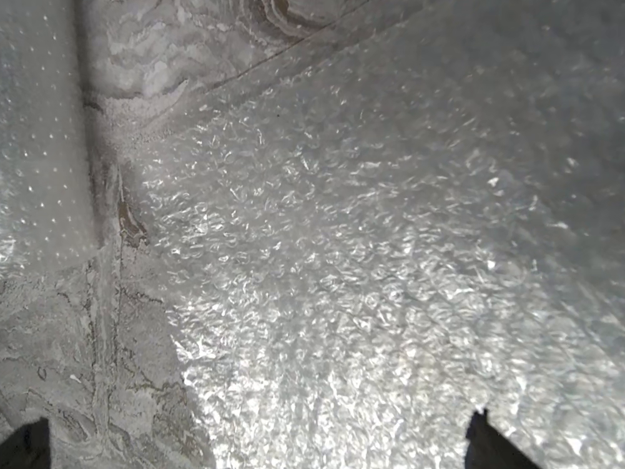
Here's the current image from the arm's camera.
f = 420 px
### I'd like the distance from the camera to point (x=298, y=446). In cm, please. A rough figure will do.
The camera is separated from point (x=298, y=446) by 21 cm.

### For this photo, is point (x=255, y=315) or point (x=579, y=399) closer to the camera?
Between point (x=255, y=315) and point (x=579, y=399), the one more in the foreground is point (x=579, y=399).

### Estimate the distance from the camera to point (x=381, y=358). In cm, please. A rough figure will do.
The depth of point (x=381, y=358) is 18 cm.

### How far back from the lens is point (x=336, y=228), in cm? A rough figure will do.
Point (x=336, y=228) has a depth from the camera of 19 cm.

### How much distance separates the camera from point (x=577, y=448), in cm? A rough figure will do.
From the viewpoint of this photo, point (x=577, y=448) is 15 cm away.

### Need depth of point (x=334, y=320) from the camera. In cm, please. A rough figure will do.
The camera depth at point (x=334, y=320) is 19 cm.

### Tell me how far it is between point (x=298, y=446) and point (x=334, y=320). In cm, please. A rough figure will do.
The vector from point (x=298, y=446) to point (x=334, y=320) has a length of 6 cm.

